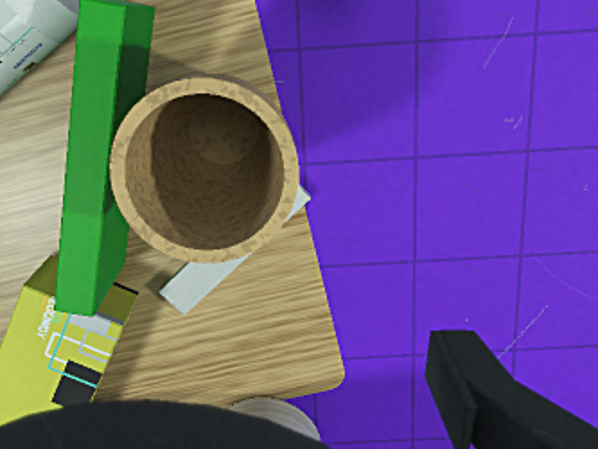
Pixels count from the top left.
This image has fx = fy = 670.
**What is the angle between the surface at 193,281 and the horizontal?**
0°

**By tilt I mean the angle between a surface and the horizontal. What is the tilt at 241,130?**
0°

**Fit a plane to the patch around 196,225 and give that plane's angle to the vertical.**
3°

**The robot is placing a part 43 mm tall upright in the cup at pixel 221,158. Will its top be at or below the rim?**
yes

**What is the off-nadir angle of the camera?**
18°

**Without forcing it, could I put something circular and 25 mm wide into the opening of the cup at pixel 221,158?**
yes

